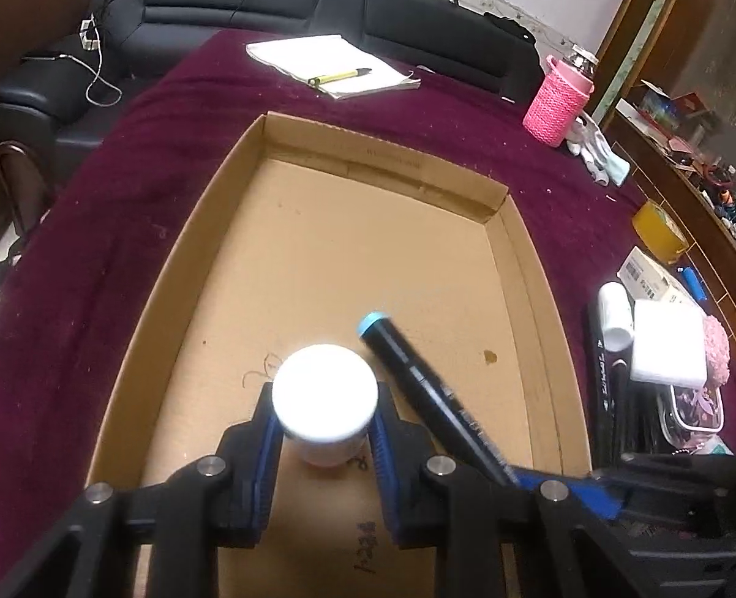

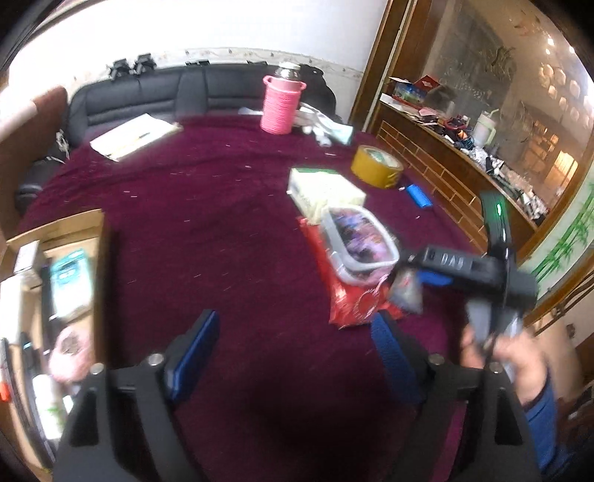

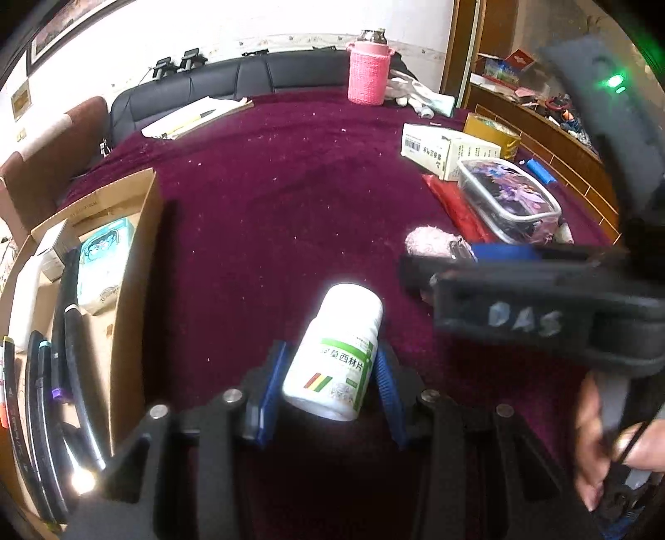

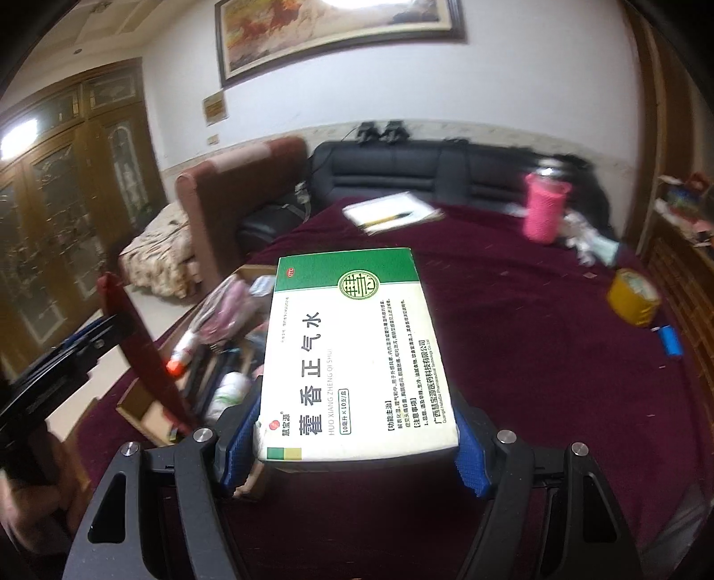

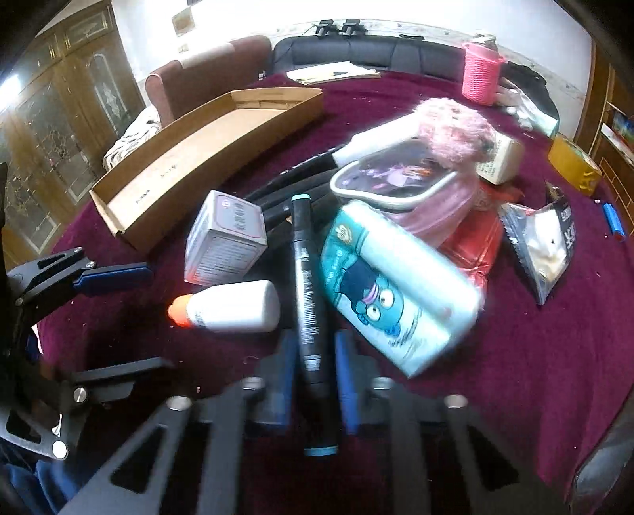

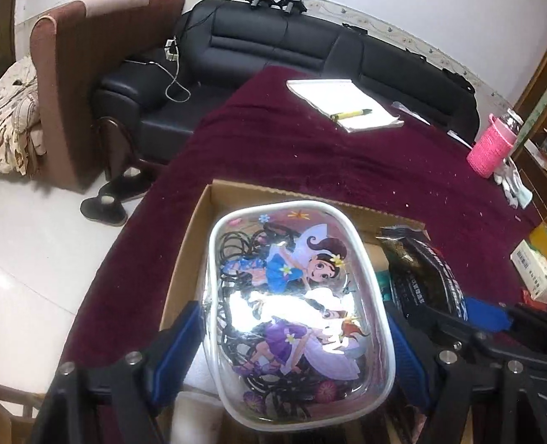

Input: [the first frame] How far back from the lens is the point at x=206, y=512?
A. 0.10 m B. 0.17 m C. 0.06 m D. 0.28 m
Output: C.
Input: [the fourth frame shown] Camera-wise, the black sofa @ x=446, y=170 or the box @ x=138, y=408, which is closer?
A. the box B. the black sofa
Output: A.
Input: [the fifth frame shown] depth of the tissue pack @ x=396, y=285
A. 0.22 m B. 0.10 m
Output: B.
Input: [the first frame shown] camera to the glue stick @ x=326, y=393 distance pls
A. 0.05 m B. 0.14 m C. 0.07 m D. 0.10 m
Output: D.
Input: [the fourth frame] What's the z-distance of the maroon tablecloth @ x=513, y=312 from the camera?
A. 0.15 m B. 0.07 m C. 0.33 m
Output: C.
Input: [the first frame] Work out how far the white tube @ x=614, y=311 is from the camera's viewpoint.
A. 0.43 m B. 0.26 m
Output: B.
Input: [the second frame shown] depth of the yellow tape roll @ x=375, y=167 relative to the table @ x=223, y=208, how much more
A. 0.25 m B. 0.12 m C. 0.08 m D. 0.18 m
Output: B.
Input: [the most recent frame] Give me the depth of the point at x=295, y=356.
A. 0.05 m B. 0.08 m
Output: B.
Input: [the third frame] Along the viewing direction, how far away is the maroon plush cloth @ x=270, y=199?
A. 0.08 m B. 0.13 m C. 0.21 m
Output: C.
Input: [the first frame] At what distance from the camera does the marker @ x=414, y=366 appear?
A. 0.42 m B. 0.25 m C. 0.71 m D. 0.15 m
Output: D.
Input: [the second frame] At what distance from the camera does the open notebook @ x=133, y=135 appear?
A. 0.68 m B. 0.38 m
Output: B.
